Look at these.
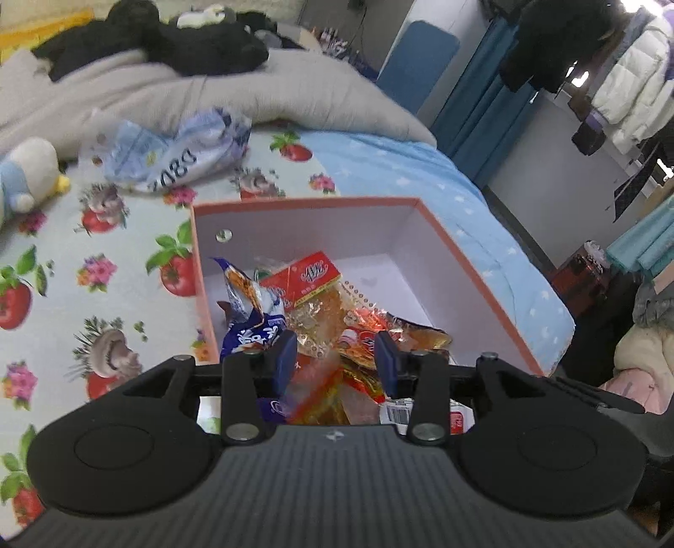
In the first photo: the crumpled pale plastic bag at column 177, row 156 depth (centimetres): 41.4
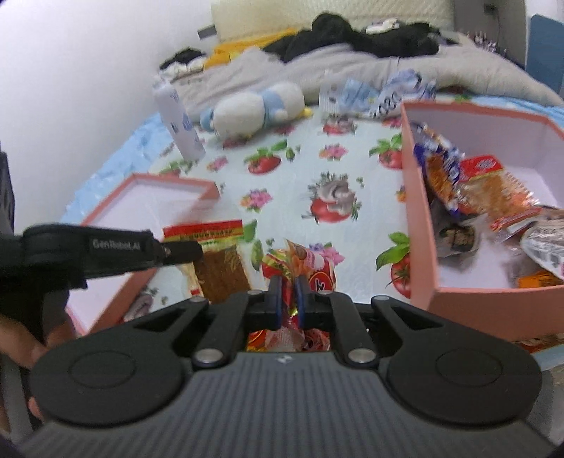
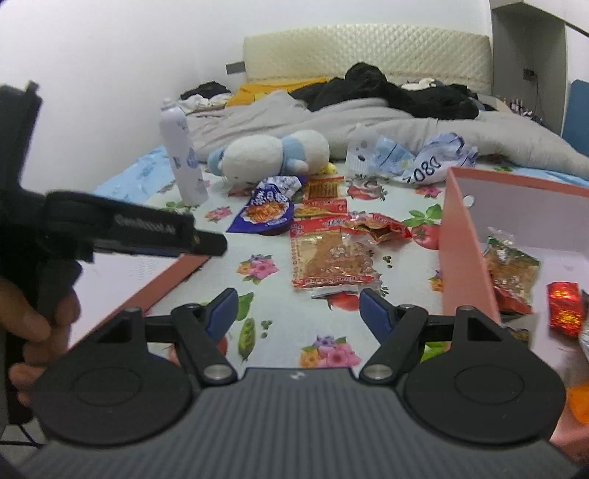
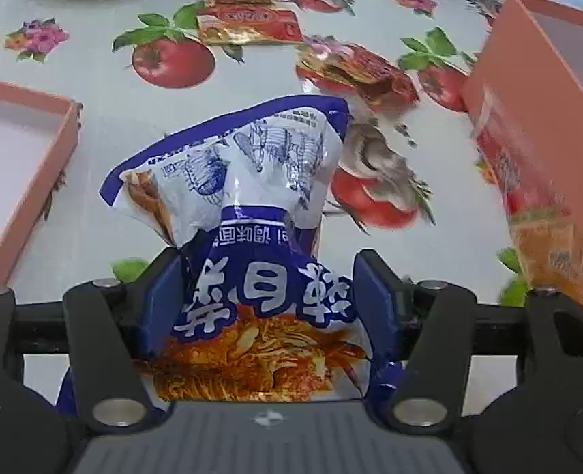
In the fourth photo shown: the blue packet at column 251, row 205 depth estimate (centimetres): 15.6
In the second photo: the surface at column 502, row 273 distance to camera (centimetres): 23.6
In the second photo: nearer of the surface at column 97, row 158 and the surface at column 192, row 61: surface at column 97, row 158
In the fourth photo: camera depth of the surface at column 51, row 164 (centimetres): 28.2
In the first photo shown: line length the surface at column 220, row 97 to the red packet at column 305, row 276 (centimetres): 42.5
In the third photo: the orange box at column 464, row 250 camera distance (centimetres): 21.5
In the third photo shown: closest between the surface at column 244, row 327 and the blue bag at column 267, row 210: surface at column 244, row 327
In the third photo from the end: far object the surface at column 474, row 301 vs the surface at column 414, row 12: surface at column 414, row 12
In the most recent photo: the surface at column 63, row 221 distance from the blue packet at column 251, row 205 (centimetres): 18.3
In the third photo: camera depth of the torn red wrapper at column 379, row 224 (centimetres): 39.5
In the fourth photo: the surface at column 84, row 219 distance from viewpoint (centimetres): 29.3
